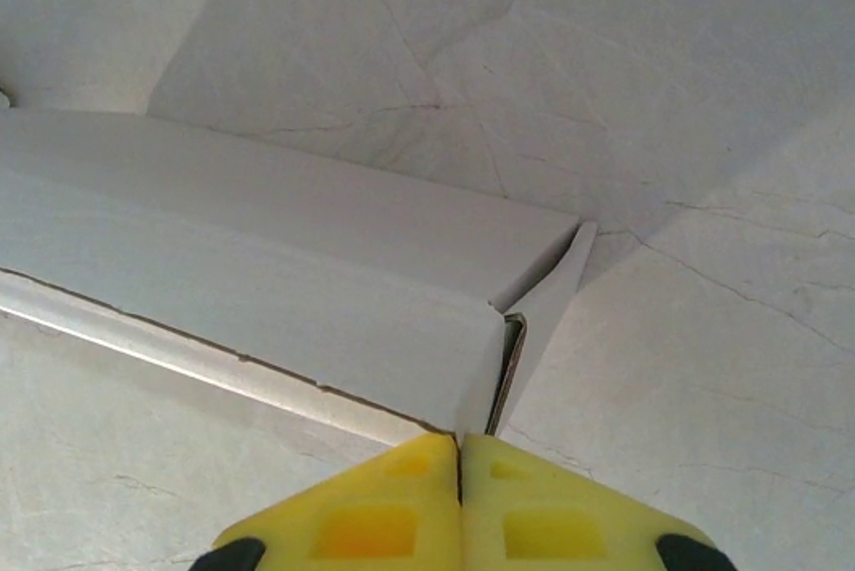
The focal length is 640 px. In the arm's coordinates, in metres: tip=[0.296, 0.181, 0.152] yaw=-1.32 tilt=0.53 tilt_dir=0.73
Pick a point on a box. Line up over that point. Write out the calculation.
Box: at (264, 293)
Spot straight below the gripper: (559, 328)
Error right in the image: about -0.041 m
Error up in the image: about 0.024 m
Image right, in the arm's axes = (cos(yaw), sin(yaw)) = (cos(-1.32), sin(-1.32)) = (0.248, -0.969)
Image up, in the arm's axes = (-sin(yaw), cos(yaw)) = (0.969, 0.248)
Move = error right * image right + error up * image up = -0.041 * (0.248, -0.969) + 0.024 * (0.969, 0.248) = (0.013, 0.046) m
New position = tip + move = (0.296, 0.181) + (0.013, 0.046) = (0.309, 0.227) m
Distance to move = sqrt(0.013^2 + 0.046^2) = 0.048 m
Lined up already (within 0.02 m)? 0.048 >= 0.02, so no
